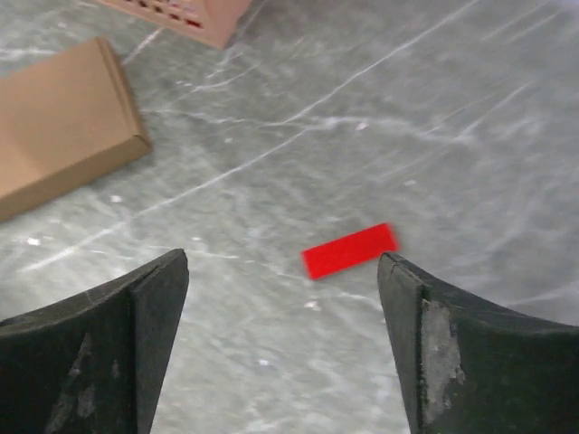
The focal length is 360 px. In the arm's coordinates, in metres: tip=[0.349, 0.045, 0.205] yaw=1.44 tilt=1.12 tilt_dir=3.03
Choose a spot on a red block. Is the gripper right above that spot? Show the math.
Red block: pixel (324, 259)
Spot straight below the gripper: (303, 280)
Gap right in the picture ≈ 0.020 m
Gap up in the picture ≈ 0.019 m
Picture right, in the arm's axes = (cos(yaw), sin(yaw)) = (cos(1.44), sin(1.44)) = (0.130, 0.991)
Picture up, in the arm's axes = (-sin(yaw), cos(yaw)) = (-0.991, 0.130)
Move = gap right × picture right + gap up × picture up = 0.020 × (0.130, 0.991) + 0.019 × (-0.991, 0.130) = (-0.016, 0.022) m
New position = tip + move = (0.349, 0.045) + (-0.016, 0.022) = (0.333, 0.067) m
Length of the move = √((-0.016)² + 0.022²) = 0.027 m
Lined up (within 0.02 m)? 0.027 ≥ 0.02, so no
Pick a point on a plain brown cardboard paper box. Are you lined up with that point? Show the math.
Plain brown cardboard paper box: pixel (71, 127)
Spot straight below the gripper: (303, 280)
Gap right in the picture ≈ -0.233 m
Gap up in the picture ≈ 0.150 m
Picture right, in the arm's axes = (cos(yaw), sin(yaw)) = (cos(1.44), sin(1.44)) = (0.130, 0.991)
Picture up, in the arm's axes = (-sin(yaw), cos(yaw)) = (-0.991, 0.130)
Move = gap right × picture right + gap up × picture up = -0.233 × (0.130, 0.991) + 0.150 × (-0.991, 0.130) = (-0.179, -0.211) m
New position = tip + move = (0.349, 0.045) + (-0.179, -0.211) = (0.170, -0.166) m
Length of the move = √((-0.179)² + (-0.211)²) = 0.277 m
Lined up (within 0.02 m)? 0.277 ≥ 0.02, so no
